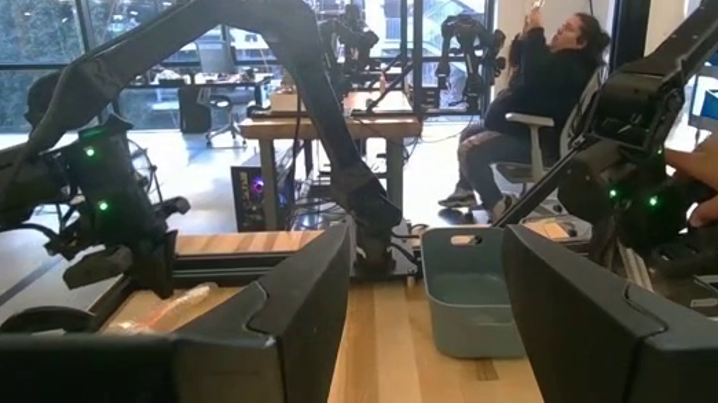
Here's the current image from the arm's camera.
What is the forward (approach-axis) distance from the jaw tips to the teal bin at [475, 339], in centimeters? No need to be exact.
about 30 centimeters
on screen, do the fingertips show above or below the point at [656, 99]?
below
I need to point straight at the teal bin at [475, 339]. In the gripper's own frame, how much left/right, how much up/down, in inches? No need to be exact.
right 3 inches; down 12 inches
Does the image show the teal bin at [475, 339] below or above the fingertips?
below
